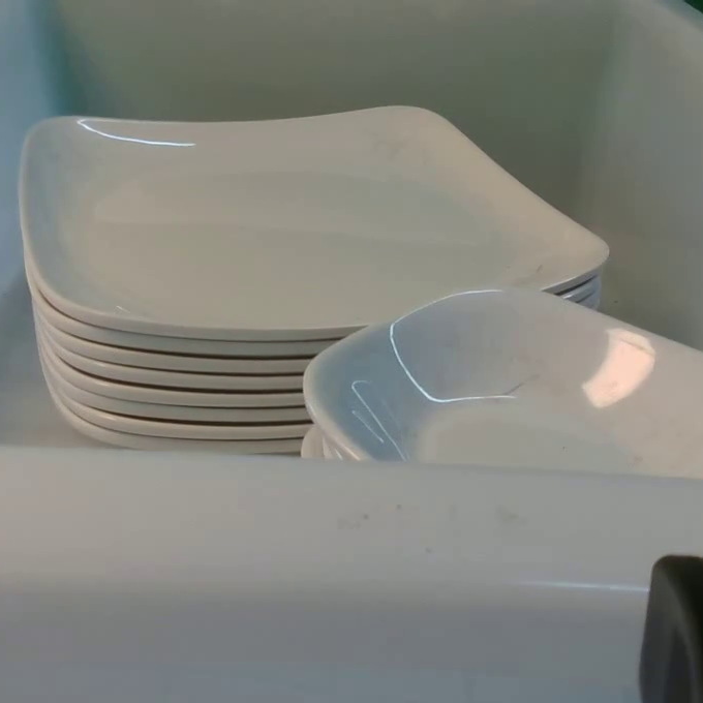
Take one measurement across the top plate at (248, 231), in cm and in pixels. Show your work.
True size: about 24.5 cm
Edge pixels: (24, 234), (564, 216)
Size in pixels = sqrt((564 - 24)^2 + (234 - 216)^2) = 540 px
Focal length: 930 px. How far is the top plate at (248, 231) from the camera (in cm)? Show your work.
Distance from the camera = focal length * true size / size in pixels = 930 * 24.5 / 540 = 42.2 cm
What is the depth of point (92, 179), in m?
0.477
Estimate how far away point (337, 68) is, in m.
0.575
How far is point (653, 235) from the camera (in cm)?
49.5
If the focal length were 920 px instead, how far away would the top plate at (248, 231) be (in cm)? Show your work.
Distance from the camera = focal length * true size / size in pixels = 920 * 24.5 / 540 = 41.7 cm
